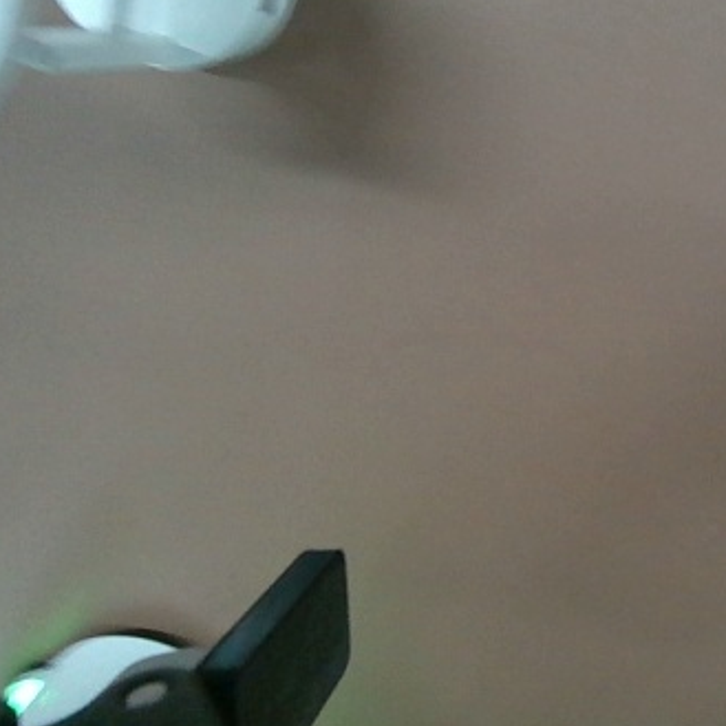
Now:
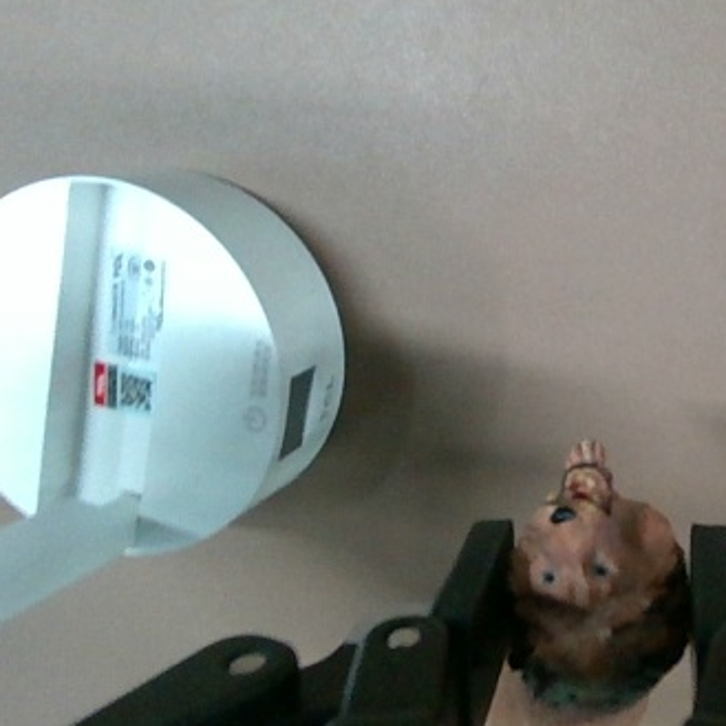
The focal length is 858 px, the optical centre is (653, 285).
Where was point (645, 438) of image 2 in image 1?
[481, 24]
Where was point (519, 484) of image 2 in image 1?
[404, 51]
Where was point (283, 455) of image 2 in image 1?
[263, 9]
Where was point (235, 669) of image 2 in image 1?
on the gripper
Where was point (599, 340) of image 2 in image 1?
out of view
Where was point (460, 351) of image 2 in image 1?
out of view
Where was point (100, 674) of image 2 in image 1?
[126, 178]
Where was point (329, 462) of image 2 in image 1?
[284, 34]
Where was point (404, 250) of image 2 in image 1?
out of view
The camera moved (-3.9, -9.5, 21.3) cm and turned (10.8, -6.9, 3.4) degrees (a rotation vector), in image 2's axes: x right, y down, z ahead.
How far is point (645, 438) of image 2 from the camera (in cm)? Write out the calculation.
In image 1: (481, 24)
Lens distortion: small
Without the rotation = (481, 24) rotated by (-10.8, 6.9, -3.4) degrees = (581, 203)
Disparity in y = 203 - 438 = -235 px
Pixels from centre = 203 - 285 = -82 px
Depth = (focal length * move down - pixels from centre * move ahead) / disparity = (858 * (-9.5) - (-82) * 21.3) / (-235) = (-8151 - (-1746.6)) / (-235) = -6404.4 / (-235) = 27.3 cm
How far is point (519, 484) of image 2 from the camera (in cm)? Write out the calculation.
In image 1: (404, 51)
Lens distortion: small
Without the rotation = (404, 51) rotated by (-10.8, 6.9, -3.4) degrees = (511, 233)
Disparity in y = 233 - 484 = -251 px
Pixels from centre = 233 - 285 = -52 px
Depth = (focal length * move down - pixels from centre * move ahead) / disparity = (858 * (-9.5) - (-52) * 21.3) / (-251) = (-8151 - (-1107.6)) / (-251) = -7043.4 / (-251) = 28.1 cm
